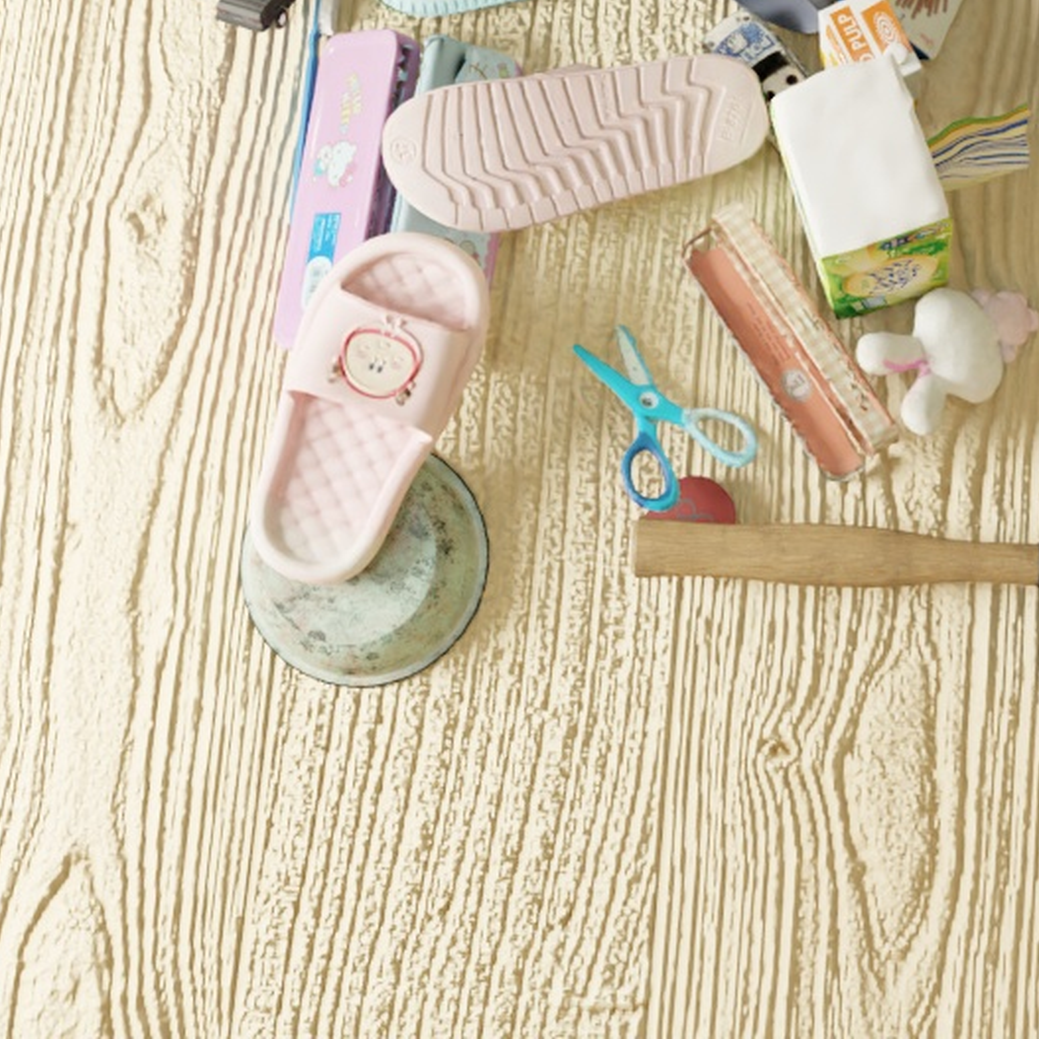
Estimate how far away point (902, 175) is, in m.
1.008
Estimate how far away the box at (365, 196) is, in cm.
115.2
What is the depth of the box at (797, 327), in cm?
112.6
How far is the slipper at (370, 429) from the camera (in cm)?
108.0
